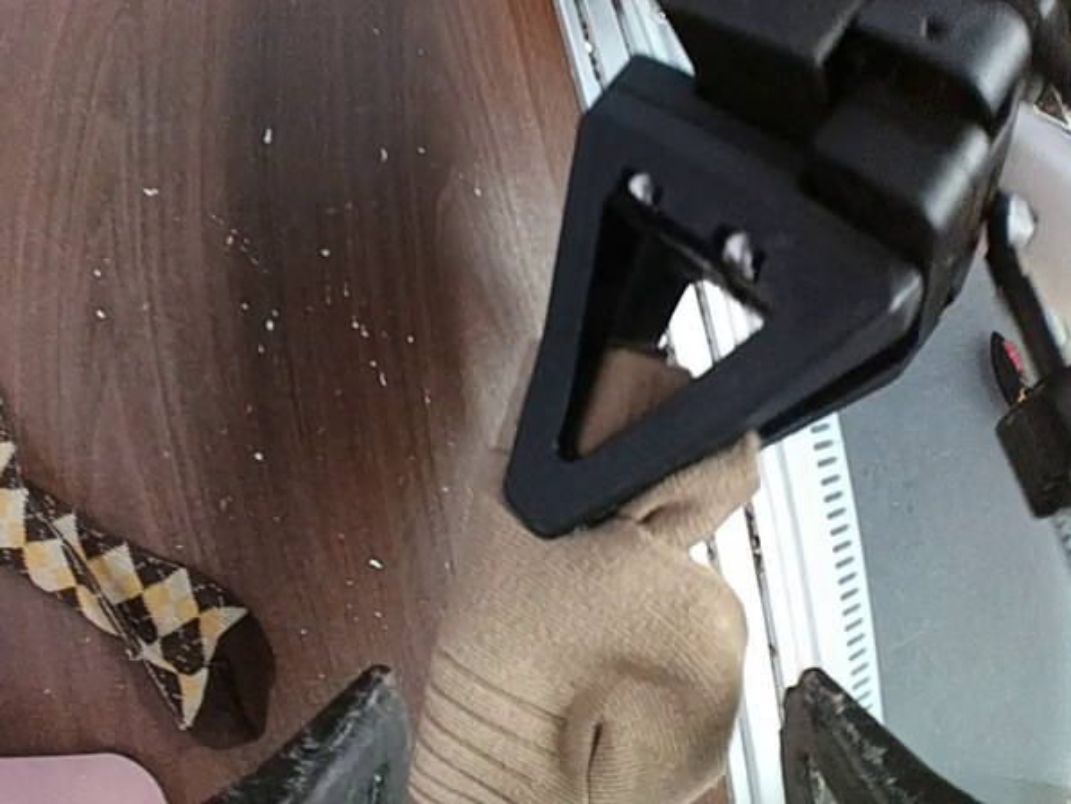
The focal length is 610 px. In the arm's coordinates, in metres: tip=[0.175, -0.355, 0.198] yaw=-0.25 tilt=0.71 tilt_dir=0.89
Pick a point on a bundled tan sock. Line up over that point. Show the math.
Bundled tan sock: at (583, 686)
Spot straight below the gripper: (589, 699)
Gap right in the picture ≈ 0.001 m
Gap up in the picture ≈ 0.001 m
Picture right, in the arm's axes = (cos(yaw), sin(yaw)) = (cos(-0.25), sin(-0.25)) = (0.969, -0.247)
Picture up, in the arm's axes = (-sin(yaw), cos(yaw)) = (0.247, 0.969)
Move = gap right × picture right + gap up × picture up = 0.001 × (0.969, -0.247) + 0.001 × (0.247, 0.969) = (0.001, 0.001) m
New position = tip + move = (0.175, -0.355) + (0.001, 0.001) = (0.176, -0.354) m
Length of the move = √(0.001² + 0.001²) = 0.001 m
Lined up before moving (within 0.02 m)? 0.001 < 0.02, so yes
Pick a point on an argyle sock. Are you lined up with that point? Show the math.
Argyle sock: at (201, 646)
Spot straight below the gripper: (589, 699)
Gap right in the picture ≈ -0.119 m
Gap up in the picture ≈ -0.035 m (as if seen from straight overhead; perspective puts the point's pixel above the landing spot)
Picture right, in the arm's axes = (cos(yaw), sin(yaw)) = (cos(-0.25), sin(-0.25)) = (0.969, -0.247)
Picture up, in the arm's axes = (-sin(yaw), cos(yaw)) = (0.247, 0.969)
Move = gap right × picture right + gap up × picture up = -0.119 × (0.969, -0.247) + (-0.035) × (0.247, 0.969) = (-0.124, -0.005) m
New position = tip + move = (0.175, -0.355) + (-0.124, -0.005) = (0.051, -0.360) m
Length of the move = √((-0.124)² + (-0.005)²) = 0.124 m
Lined up (within 0.02 m)? 0.124 ≥ 0.02, so no
